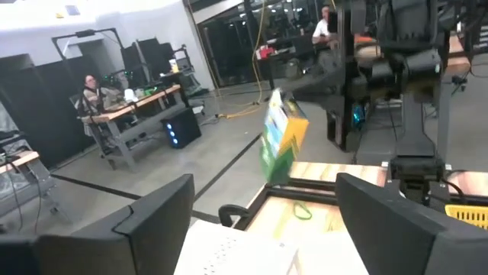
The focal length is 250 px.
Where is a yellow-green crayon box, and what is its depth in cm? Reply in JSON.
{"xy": [285, 121], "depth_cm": 27.1}
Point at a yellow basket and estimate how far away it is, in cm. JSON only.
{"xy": [470, 214], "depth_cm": 45.2}
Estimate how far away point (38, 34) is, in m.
3.54
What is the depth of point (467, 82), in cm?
304.1
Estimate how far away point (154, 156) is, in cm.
384.8
